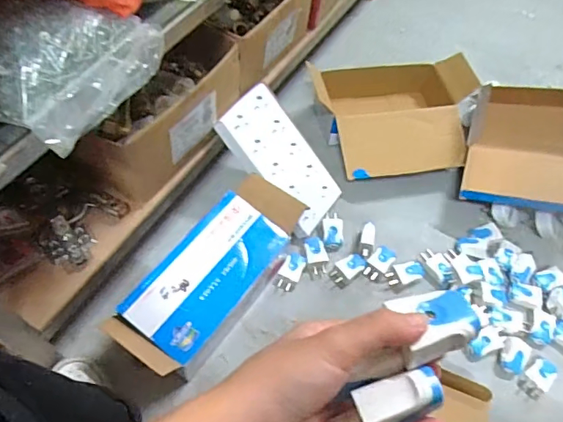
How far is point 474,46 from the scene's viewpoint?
995 millimetres

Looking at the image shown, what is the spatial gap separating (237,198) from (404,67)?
0.438 meters

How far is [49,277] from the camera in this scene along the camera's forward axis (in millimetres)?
550

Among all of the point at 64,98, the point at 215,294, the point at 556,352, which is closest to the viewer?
the point at 64,98

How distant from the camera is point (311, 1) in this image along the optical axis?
74.5 cm

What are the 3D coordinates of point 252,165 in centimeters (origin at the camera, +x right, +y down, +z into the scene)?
(-4.0, -6.2, 66.0)

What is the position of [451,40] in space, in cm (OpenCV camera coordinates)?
(35.5, -35.5, 99.5)

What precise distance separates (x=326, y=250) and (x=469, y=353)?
0.788ft

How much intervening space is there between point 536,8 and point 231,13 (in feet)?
2.319

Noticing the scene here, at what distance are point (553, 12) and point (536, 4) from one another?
38mm

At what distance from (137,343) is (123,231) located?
137 millimetres

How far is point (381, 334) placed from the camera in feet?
0.708

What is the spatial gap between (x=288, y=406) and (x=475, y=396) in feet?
1.521

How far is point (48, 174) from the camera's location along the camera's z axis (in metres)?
0.571

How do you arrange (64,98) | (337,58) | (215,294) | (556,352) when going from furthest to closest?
1. (337,58)
2. (556,352)
3. (215,294)
4. (64,98)

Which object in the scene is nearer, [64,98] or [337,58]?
[64,98]

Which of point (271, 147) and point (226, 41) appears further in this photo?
point (271, 147)

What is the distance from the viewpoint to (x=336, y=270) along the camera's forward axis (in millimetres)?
693

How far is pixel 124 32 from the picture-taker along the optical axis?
1.412 feet

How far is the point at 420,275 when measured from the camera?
27.41 inches

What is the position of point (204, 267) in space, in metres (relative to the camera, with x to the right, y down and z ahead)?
(-0.099, 0.071, 0.609)

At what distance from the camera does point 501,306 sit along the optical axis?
2.234 ft

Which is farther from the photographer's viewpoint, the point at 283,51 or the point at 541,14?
the point at 541,14
